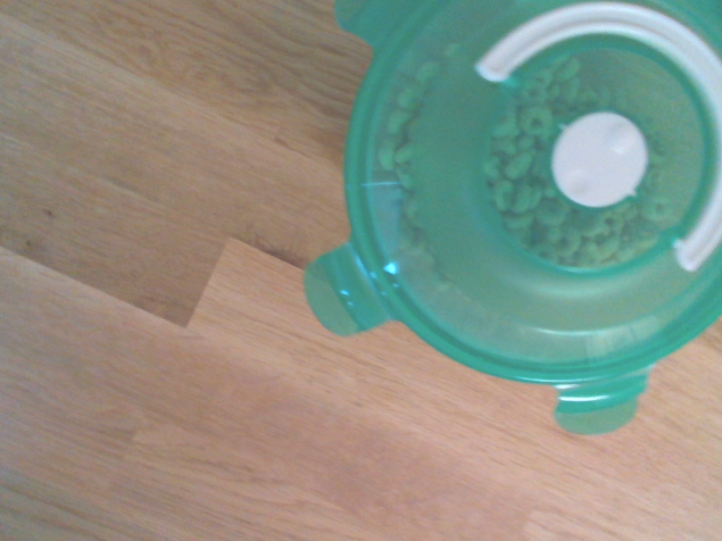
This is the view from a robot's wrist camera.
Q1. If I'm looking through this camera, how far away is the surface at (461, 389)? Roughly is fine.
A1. About 35cm from the camera.

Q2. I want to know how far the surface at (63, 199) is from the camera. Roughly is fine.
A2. I'd estimate 33cm.

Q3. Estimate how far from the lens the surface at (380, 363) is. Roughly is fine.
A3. It's roughly 34cm from the lens.

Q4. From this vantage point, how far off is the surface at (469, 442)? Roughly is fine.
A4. That's 35cm.

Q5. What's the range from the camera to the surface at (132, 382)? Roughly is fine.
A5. That's 34cm.

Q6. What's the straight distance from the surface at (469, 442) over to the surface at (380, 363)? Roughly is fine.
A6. Somewhere around 6cm.

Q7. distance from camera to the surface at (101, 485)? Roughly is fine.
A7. It's roughly 35cm from the lens.

